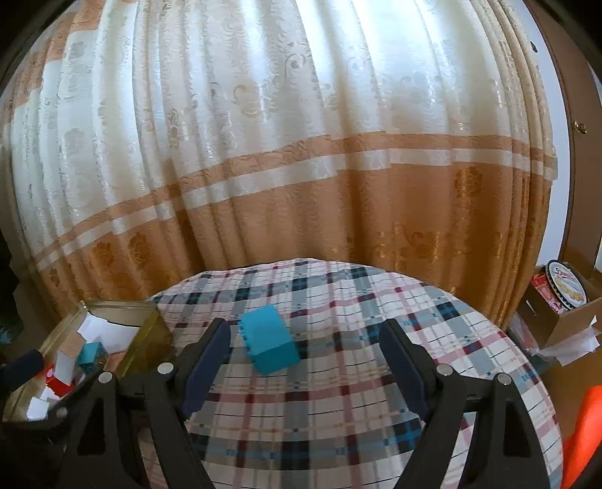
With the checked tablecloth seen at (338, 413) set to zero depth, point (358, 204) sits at 26 cm.
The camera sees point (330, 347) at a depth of 21 cm.
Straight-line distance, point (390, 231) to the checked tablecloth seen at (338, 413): 34 cm.
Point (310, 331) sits 24 cm from the camera.
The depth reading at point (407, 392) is 7 cm.
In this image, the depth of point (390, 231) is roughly 41 cm.
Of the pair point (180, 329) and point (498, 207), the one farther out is point (498, 207).
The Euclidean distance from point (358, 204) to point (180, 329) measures 36 cm.
